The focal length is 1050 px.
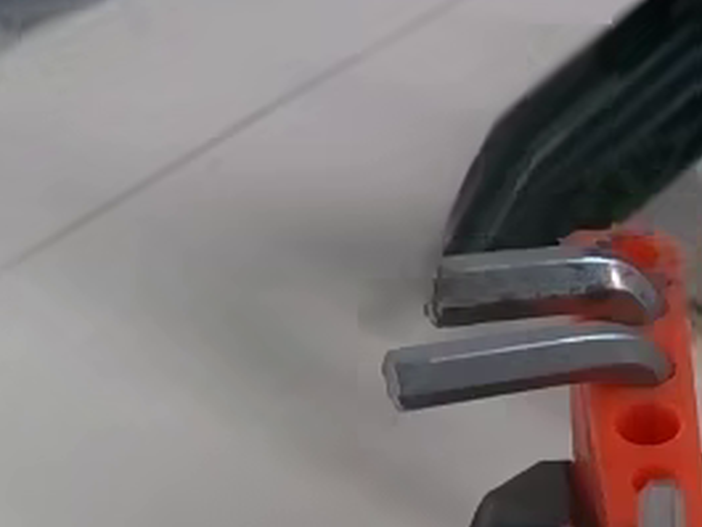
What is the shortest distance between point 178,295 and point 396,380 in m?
0.164

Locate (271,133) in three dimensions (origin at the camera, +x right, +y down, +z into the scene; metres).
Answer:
(-0.021, -0.035, 0.301)

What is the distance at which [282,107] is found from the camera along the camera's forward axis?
316mm

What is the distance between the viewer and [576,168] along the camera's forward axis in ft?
0.634

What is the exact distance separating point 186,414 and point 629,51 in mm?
107

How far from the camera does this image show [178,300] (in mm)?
234

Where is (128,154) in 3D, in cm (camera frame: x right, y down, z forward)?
(-5.7, -2.7, 29.3)

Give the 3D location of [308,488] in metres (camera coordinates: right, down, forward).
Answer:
(-0.007, 0.039, 0.181)

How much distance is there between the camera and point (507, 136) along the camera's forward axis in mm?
206

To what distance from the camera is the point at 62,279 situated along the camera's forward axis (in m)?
0.243

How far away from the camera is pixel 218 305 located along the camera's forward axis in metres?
0.231

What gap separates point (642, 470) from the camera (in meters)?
0.075

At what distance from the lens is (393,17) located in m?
0.375

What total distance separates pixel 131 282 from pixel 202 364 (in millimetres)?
36

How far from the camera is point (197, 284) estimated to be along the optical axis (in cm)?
23.9
